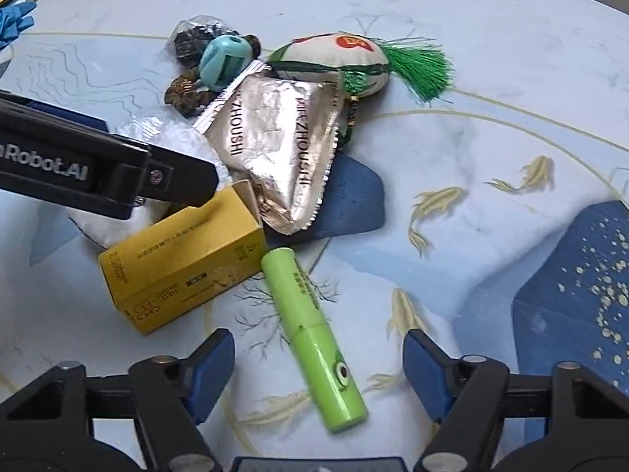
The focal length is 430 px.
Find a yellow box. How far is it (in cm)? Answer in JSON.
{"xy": [184, 263], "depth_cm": 17.0}
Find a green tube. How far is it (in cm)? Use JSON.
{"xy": [314, 341], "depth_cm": 16.5}
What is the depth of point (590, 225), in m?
0.21
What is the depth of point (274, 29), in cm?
33.6
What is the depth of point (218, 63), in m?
0.24
